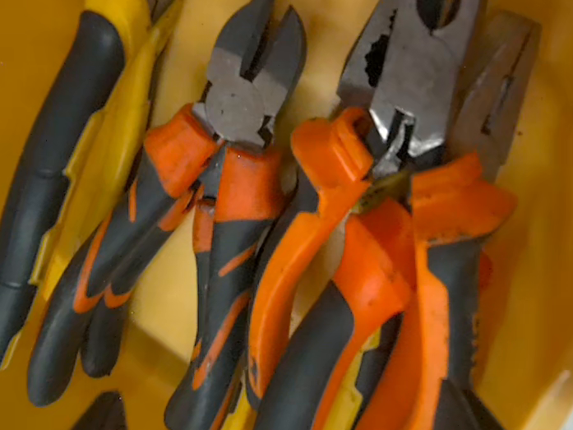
[request] checking depth order, point <330, 104> or point <121, 381> nearer the camera?
[reply] point <330, 104>
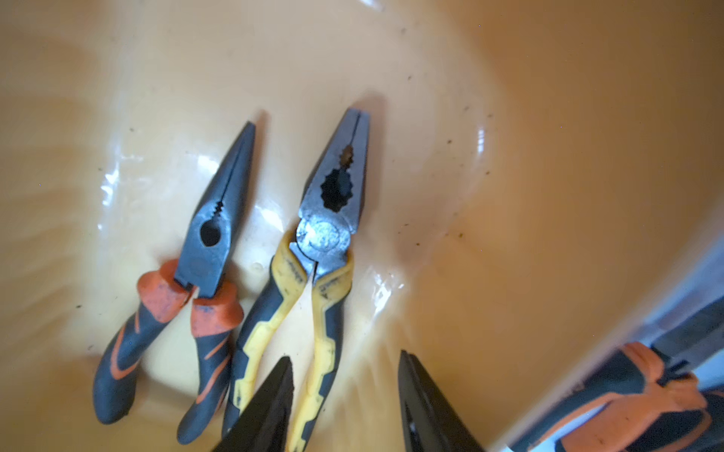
[request] checking depth order, point <444, 401> or point <396, 368> nearer the camera?
[reply] point <444, 401>
